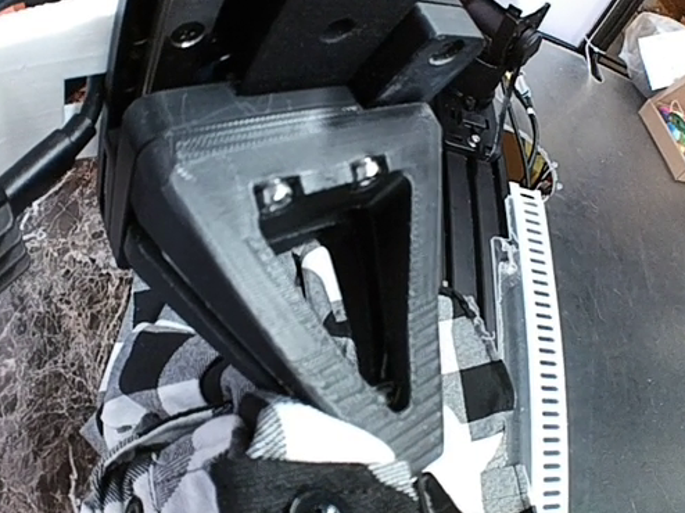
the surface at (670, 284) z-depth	45.7 centimeters
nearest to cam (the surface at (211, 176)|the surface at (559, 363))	the surface at (211, 176)
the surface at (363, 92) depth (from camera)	9.1 centimeters
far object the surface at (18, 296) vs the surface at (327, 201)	the surface at (18, 296)
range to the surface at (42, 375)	27.1 centimeters
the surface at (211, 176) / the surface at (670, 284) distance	55.4 centimeters
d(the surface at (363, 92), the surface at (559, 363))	35.9 centimeters
